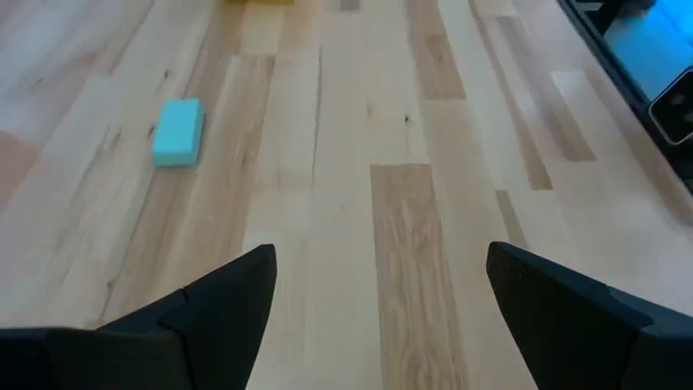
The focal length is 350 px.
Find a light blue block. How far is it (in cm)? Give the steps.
Pixel: (179, 131)
Opposite edges: (157, 129), (200, 135)
Span in the image = √((200 − 157)² + (135 − 129)²) = 43 px
Physical span ≈ 3.2 cm
Depth = focal length × physical span ÷ span in the image = 350 × 3.2 ÷ 43 = 26.0 cm
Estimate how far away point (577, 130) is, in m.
0.291
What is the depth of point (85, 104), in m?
0.310
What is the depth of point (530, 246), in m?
0.231
